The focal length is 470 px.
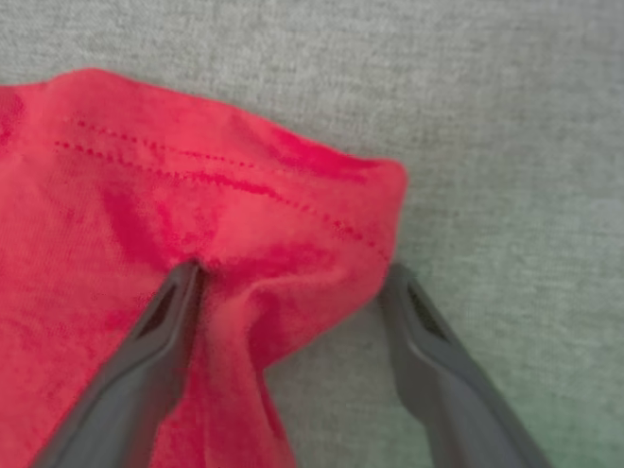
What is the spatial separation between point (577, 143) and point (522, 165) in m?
0.013

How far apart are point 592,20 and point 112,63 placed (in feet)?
0.400

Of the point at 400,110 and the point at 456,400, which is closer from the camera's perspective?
the point at 456,400

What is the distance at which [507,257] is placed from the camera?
0.357 feet

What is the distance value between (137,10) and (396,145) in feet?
0.267

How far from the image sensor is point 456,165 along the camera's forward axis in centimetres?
11.3

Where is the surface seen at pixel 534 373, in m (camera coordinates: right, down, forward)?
(0.049, 0.031, 0.103)

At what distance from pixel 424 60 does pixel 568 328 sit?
2.82 inches

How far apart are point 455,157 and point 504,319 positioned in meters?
0.039

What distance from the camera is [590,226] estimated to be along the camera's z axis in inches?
4.25

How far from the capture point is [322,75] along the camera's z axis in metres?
0.119

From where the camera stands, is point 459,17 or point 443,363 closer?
point 443,363

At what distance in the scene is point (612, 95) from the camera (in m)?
0.110

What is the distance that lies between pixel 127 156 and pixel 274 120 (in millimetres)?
38

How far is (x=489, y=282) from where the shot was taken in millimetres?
108

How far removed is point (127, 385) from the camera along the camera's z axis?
0.072 meters

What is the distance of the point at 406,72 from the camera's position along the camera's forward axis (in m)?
0.117

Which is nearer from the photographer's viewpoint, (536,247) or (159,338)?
(159,338)

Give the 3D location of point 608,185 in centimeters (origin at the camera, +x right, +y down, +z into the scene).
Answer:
(6.7, -1.1, 10.8)

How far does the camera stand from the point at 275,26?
0.401 feet

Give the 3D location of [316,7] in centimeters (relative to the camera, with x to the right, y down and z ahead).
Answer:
(0.1, -5.9, 12.2)
